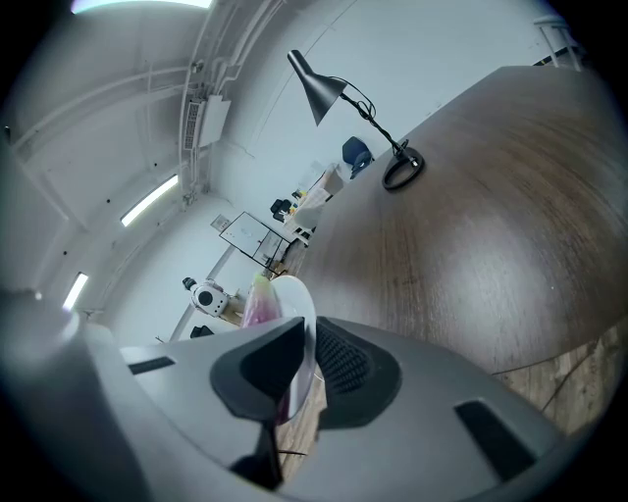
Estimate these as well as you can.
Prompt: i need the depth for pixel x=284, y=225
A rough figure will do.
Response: 2.34 m

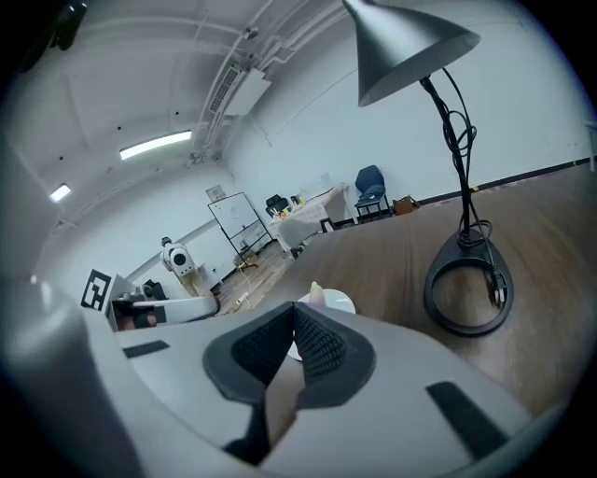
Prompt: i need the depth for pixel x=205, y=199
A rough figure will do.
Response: 3.27 m

